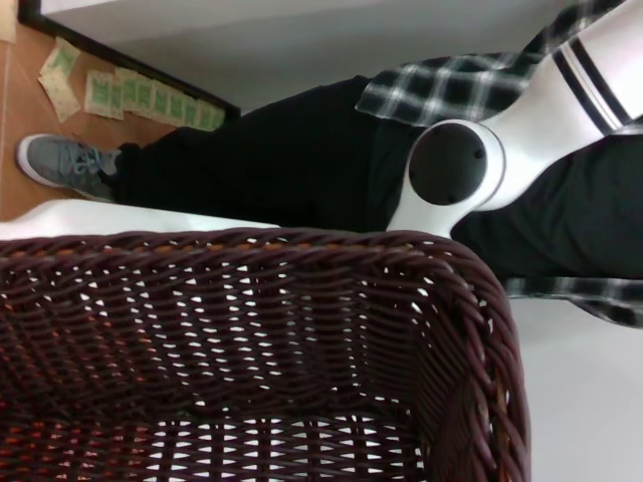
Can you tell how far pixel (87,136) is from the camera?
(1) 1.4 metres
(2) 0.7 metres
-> (1) 1.4 metres
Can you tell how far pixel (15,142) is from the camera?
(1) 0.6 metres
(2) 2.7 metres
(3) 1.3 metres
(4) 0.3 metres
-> (3) 1.3 metres
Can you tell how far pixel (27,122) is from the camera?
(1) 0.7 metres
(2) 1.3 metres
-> (2) 1.3 metres
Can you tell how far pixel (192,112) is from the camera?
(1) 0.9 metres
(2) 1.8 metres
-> (2) 1.8 metres
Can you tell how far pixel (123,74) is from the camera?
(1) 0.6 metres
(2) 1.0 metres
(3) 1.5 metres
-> (3) 1.5 metres
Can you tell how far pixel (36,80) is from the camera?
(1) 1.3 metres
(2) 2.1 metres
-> (1) 1.3 metres
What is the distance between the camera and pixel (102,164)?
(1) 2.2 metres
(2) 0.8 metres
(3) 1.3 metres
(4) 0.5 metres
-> (3) 1.3 metres
